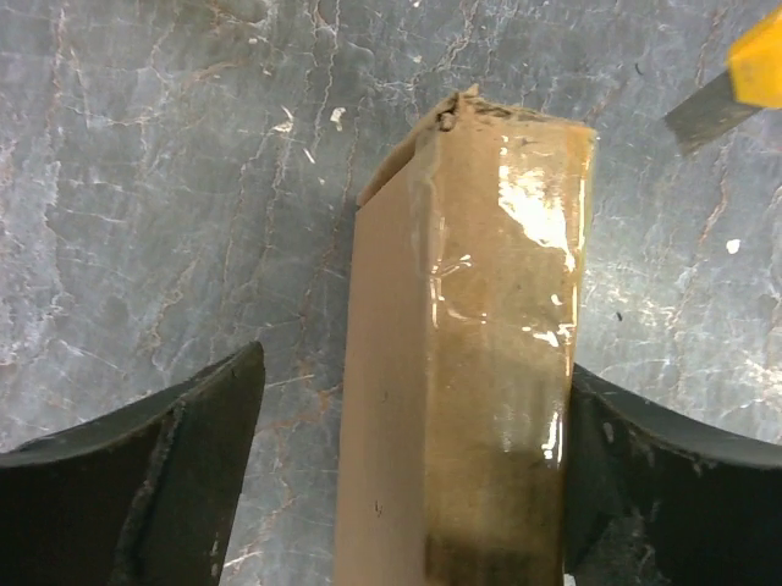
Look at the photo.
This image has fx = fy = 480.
Quick one: in the image, is the cardboard seen at (471, 220) right of the yellow-handled cutter seen at (748, 88) or left of it? Format: JSON
Answer: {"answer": "left"}
Which way in the image, up or down, should the robot move the yellow-handled cutter seen at (748, 88) to put it at the cardboard seen at (471, 220)? Format: JSON
Answer: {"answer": "down"}
